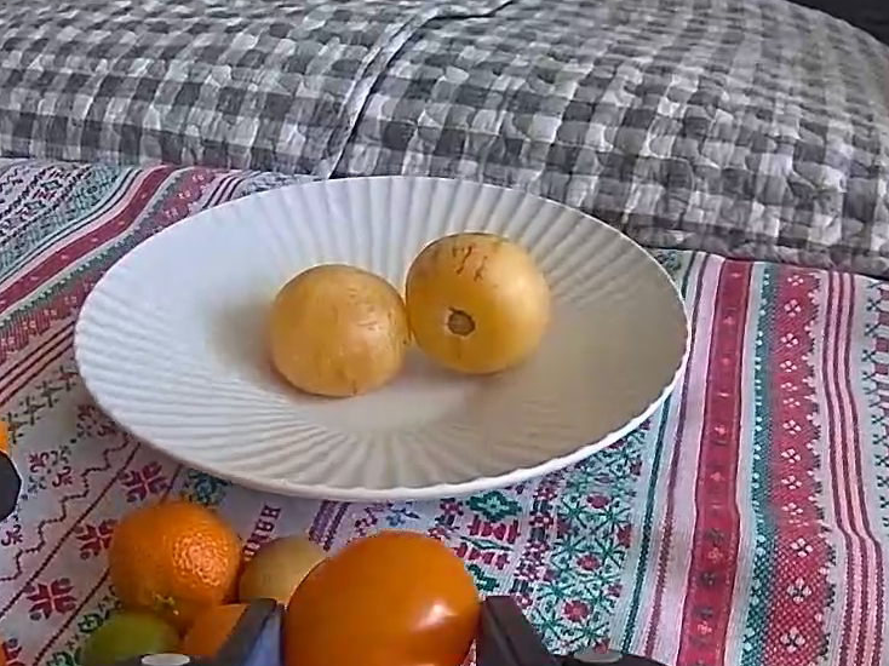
If this picture were projected onto a translucent screen, which side would the white ribbed plate at (175,361) be on for someone watching from behind it: left or right?
right

Panning which way, right or left, would carry the white ribbed plate at (175,361) out of view before it ever reaches the centre?
right

